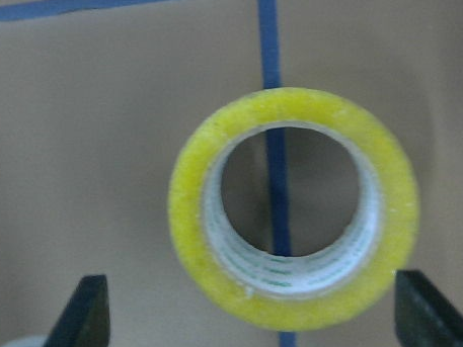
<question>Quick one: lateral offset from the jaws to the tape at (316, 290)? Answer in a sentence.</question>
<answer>The lateral shift required before the jaws line up with the tape at (316, 290) is 34 mm right.</answer>
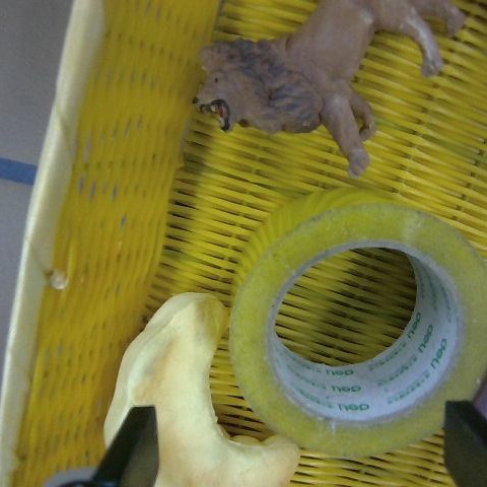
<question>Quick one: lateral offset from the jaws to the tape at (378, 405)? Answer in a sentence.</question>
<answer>The lateral shift required before the jaws line up with the tape at (378, 405) is 39 mm right.</answer>
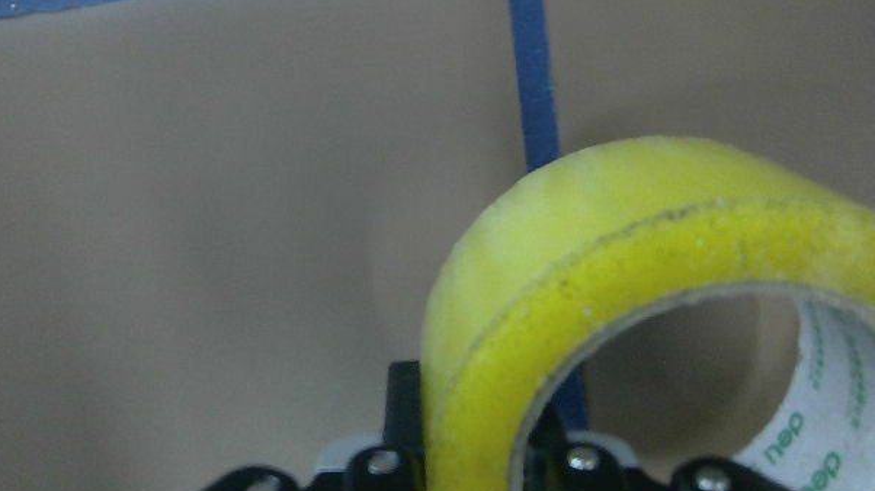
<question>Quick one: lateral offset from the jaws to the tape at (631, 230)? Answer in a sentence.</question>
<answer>The lateral shift required before the jaws line up with the tape at (631, 230) is 23 mm right.</answer>
